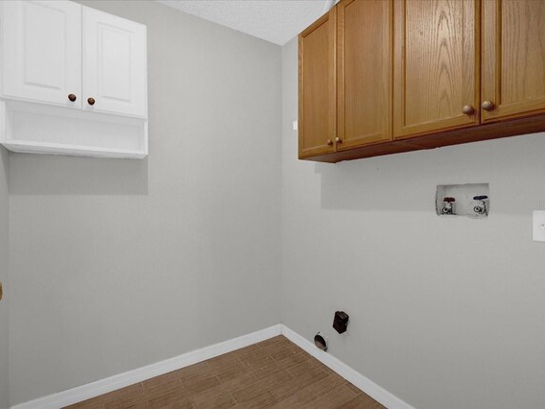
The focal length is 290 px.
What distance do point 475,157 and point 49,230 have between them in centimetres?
246

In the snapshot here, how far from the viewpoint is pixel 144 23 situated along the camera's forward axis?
2.06 meters

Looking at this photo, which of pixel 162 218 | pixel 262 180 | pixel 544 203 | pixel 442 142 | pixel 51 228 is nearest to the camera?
pixel 544 203

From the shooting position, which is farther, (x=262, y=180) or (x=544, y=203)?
(x=262, y=180)

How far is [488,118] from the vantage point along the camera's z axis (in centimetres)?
113

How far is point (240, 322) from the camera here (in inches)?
101

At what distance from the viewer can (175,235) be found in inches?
87.8

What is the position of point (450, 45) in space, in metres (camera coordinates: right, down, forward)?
(0.74, -0.66, 1.22)

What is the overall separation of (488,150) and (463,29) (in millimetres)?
566

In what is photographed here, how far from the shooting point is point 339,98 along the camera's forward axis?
173 cm

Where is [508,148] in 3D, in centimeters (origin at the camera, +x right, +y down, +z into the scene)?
(108, -26, 135)

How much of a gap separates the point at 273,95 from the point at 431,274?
78.2 inches

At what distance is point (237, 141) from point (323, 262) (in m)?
1.26

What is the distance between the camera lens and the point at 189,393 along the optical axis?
197 cm

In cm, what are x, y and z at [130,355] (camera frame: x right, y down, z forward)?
(-102, 109, 206)

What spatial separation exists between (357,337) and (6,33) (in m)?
2.75

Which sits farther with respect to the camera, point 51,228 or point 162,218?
point 162,218

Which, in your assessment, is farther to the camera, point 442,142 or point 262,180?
point 262,180

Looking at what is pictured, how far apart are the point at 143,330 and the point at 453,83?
7.83ft

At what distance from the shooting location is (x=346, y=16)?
166cm

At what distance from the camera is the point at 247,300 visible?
8.55 ft

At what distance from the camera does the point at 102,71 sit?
1.71m

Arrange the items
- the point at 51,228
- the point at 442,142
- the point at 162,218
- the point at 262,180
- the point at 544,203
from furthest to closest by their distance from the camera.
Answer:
the point at 262,180
the point at 162,218
the point at 51,228
the point at 442,142
the point at 544,203
